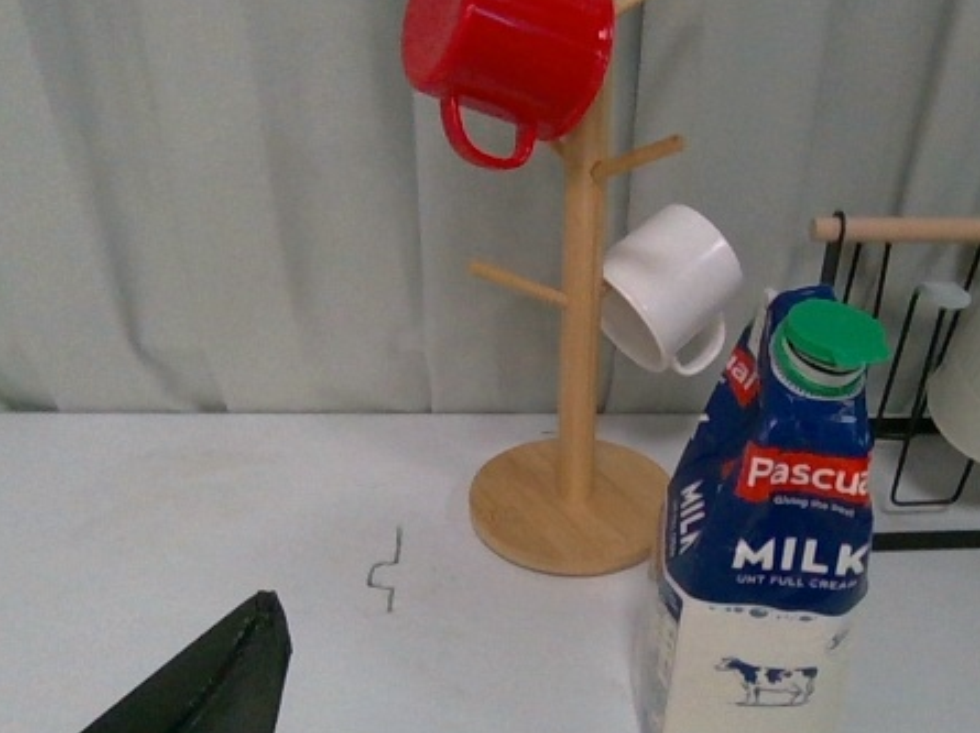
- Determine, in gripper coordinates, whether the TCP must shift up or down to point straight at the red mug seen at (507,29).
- Up.
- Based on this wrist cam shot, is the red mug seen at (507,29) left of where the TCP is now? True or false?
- True.
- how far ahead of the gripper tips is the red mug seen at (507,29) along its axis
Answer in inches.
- 12.1 in.
